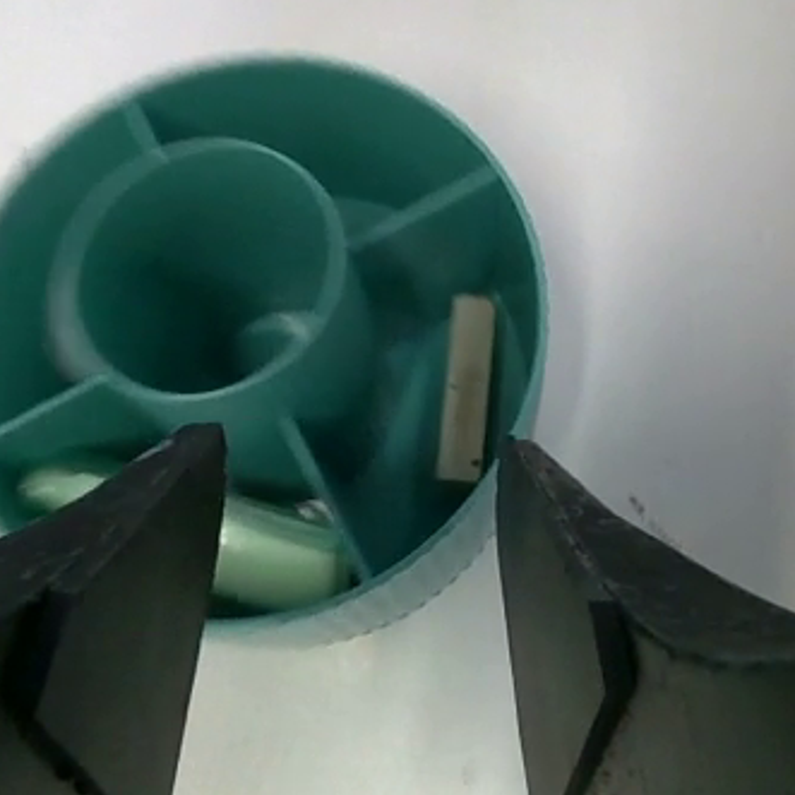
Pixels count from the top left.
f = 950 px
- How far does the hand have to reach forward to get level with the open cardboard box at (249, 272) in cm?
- I don't see any open cardboard box in this image.
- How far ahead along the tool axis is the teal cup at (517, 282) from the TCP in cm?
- Approx. 8 centimetres.
